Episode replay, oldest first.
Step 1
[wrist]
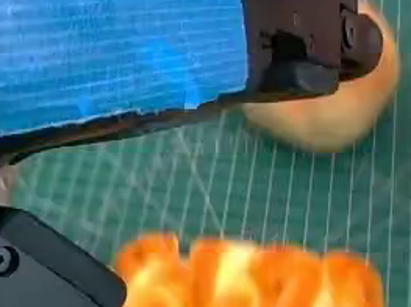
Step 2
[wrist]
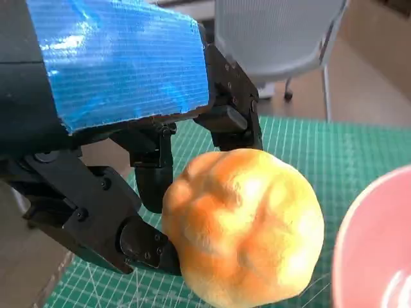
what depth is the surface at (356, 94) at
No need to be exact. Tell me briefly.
57 inches.
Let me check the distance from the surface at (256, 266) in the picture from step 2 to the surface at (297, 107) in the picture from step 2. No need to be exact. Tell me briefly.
That's roughly 54 inches.
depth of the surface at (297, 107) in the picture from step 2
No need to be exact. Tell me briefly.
52 inches or so.
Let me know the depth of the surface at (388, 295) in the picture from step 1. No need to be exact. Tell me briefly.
Its depth is about 10 inches.
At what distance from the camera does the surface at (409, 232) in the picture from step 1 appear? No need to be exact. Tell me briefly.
Roughly 11 inches.
